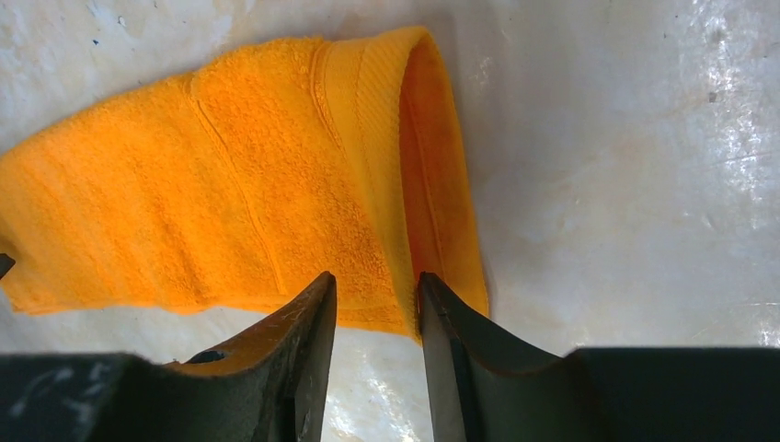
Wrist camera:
end effector lateral offset to the towel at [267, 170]: Left: 49 mm
the towel along-axis distance ahead of gripper: 47 mm
